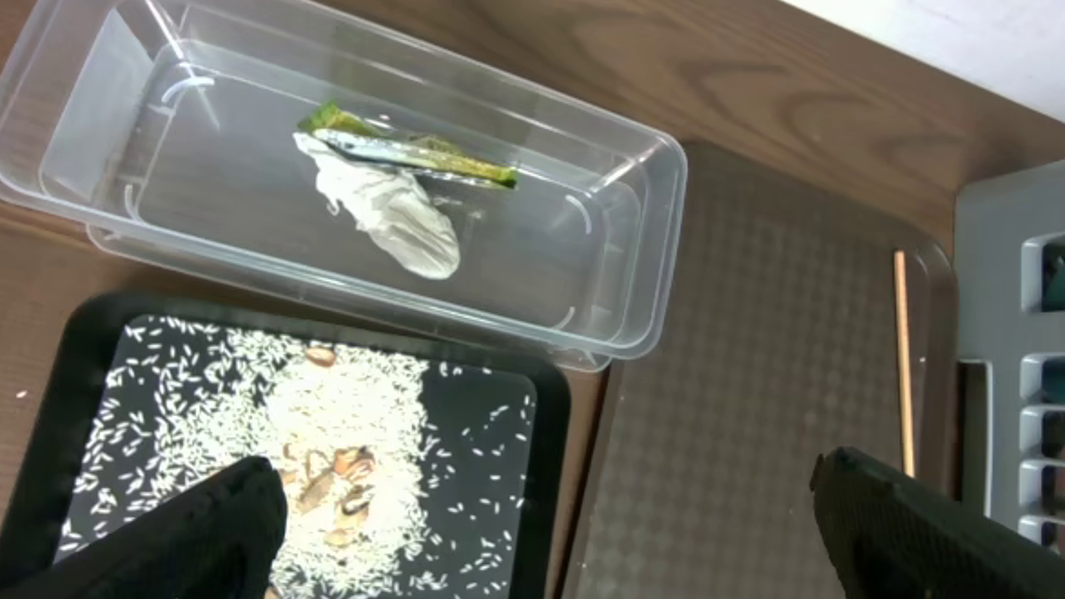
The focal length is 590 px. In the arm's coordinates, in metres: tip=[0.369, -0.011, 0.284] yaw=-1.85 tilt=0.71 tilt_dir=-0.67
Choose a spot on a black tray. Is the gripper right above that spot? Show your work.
Black tray: pixel (40, 500)
Going straight down, the gripper lands at: (394, 415)
Offset right in the picture ≈ -0.175 m
Offset up in the picture ≈ -0.043 m
Picture right, in the arm's axes = (cos(yaw), sin(yaw)) = (cos(-1.85), sin(-1.85)) = (-0.276, -0.961)
Picture up, in the arm's axes = (-sin(yaw), cos(yaw)) = (0.961, -0.276)
Move = offset right × picture right + offset up × picture up = -0.175 × (-0.276, -0.961) + (-0.043) × (0.961, -0.276) = (0.007, 0.180) m
Goal = tip + move = (0.369, -0.011) + (0.007, 0.180) = (0.376, 0.169) m
Length of the move = √(0.007² + 0.180²) = 0.180 m
Lined up (within 0.02 m)? 0.180 ≥ 0.02, so no
